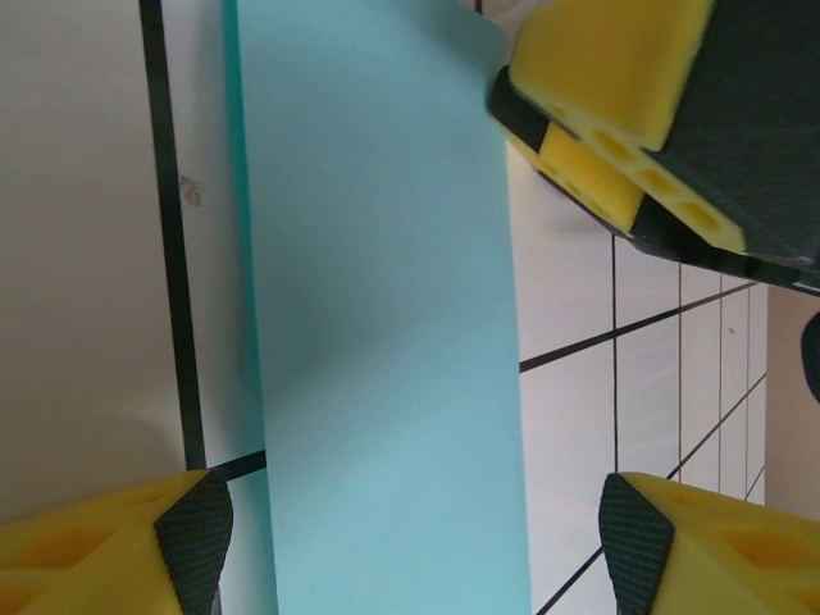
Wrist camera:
> How far forward must the end effector still travel before its fingertips draw level with the blue sheet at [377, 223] (inches)?
2.2
> Which way should you move, and how far in each direction, so you point directly at the blue sheet (inches)?
left: 0.4, up: 1.4
